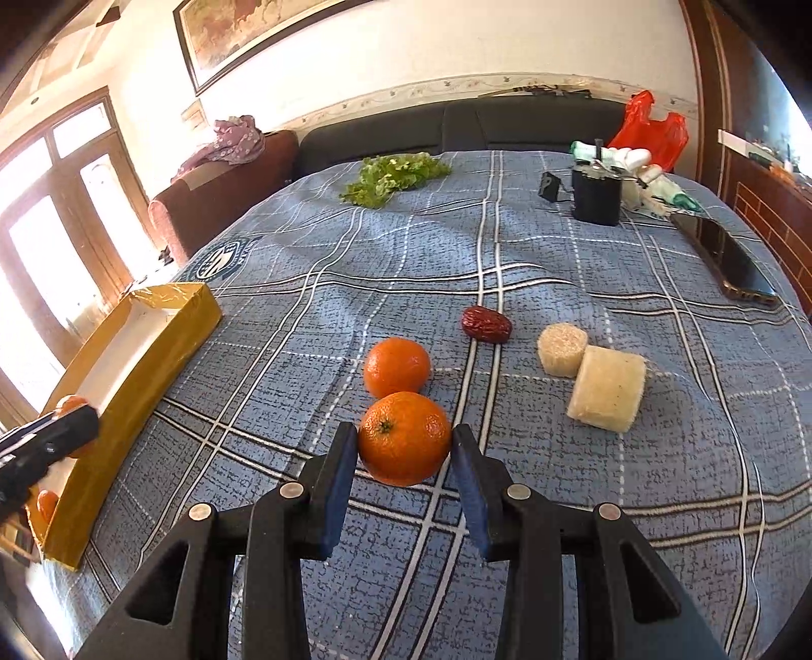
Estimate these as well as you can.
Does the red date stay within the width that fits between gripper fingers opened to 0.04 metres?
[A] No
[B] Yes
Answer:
[B] Yes
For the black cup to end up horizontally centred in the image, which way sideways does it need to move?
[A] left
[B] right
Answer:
[A] left
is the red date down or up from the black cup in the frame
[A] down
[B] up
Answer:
[A] down
